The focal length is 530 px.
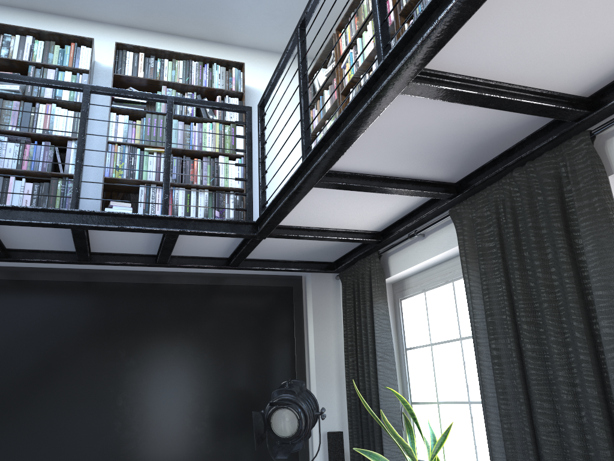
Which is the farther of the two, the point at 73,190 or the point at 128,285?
the point at 128,285

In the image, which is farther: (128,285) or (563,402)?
(128,285)

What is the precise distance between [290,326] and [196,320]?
76 cm

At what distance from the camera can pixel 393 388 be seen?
3348mm

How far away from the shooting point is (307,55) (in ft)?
16.6

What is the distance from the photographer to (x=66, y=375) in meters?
3.66

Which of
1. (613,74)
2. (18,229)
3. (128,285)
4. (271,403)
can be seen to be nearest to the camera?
(613,74)

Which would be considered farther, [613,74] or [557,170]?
[557,170]

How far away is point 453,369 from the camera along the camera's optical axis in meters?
3.12

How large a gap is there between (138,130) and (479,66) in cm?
285

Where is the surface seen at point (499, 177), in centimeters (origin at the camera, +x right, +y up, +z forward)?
(94, 15, 258)

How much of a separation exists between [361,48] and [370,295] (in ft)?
5.64

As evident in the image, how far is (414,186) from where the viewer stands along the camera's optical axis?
278 centimetres

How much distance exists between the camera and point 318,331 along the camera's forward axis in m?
4.24

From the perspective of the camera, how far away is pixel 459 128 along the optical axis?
2.25 m

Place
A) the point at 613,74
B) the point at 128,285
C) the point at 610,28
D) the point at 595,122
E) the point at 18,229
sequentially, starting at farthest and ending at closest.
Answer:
the point at 128,285
the point at 18,229
the point at 595,122
the point at 613,74
the point at 610,28

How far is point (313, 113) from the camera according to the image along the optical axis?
458 cm

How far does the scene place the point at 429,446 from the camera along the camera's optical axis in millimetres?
3124

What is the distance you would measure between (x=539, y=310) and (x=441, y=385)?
47.4 inches

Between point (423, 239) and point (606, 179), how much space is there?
137 centimetres

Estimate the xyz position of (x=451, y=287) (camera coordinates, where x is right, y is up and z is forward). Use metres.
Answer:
(0.87, -0.47, 3.18)

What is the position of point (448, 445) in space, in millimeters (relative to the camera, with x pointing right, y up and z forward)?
(828, -1379, 3102)

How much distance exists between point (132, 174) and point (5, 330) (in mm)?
1362
